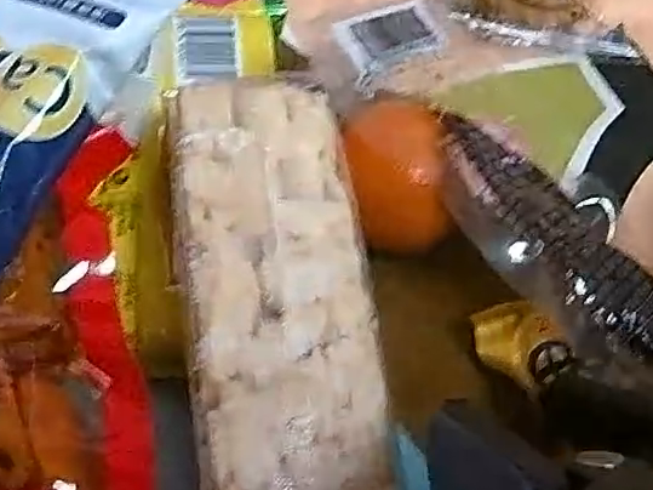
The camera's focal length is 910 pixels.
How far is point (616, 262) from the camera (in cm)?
17.4
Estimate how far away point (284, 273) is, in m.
0.175
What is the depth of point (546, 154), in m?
0.231
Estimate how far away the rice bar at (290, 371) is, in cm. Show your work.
Actual span ≈ 3.6 cm
Edges: (188, 381), (383, 363)
Apparent span = √((383 − 188)² + (381 − 363)²) = 196 px
Distance = focal length × actual span ÷ apparent span = 910 × 3.6 ÷ 196 = 16.7 cm
